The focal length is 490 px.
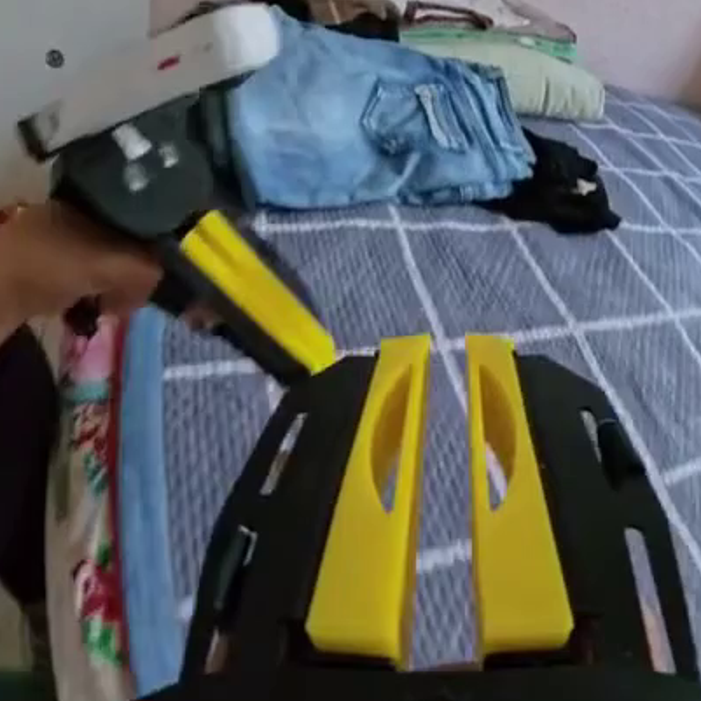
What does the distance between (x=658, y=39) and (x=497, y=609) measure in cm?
168.5

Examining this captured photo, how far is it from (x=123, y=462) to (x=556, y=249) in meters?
0.54

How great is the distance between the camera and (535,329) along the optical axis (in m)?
0.49

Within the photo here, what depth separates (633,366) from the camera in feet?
1.55

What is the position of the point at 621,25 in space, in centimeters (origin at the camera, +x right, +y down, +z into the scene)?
(72.7, -95.1, 107.1)

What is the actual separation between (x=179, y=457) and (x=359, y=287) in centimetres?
24.1

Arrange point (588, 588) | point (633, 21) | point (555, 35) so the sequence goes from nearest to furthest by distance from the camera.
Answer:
point (588, 588)
point (555, 35)
point (633, 21)

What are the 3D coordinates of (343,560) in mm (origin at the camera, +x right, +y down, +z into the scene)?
(-2, 31, 71)

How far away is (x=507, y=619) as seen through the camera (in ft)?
0.19

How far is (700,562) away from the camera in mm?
337

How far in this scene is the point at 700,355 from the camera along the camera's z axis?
0.49 m

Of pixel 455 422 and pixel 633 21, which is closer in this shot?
pixel 455 422

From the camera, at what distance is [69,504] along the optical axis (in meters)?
0.35

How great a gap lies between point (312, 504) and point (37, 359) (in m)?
0.41

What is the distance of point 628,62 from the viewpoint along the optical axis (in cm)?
116.2

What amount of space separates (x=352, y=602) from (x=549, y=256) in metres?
0.59

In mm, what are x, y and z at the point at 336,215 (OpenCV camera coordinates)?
(-20, -157, 570)

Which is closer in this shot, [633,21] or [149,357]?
[149,357]

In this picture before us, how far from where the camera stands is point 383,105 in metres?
0.64

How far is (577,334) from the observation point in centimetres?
49.3

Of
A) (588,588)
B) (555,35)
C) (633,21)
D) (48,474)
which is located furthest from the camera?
(633,21)

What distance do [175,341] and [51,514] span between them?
0.18 meters

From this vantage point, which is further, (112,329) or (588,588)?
(112,329)
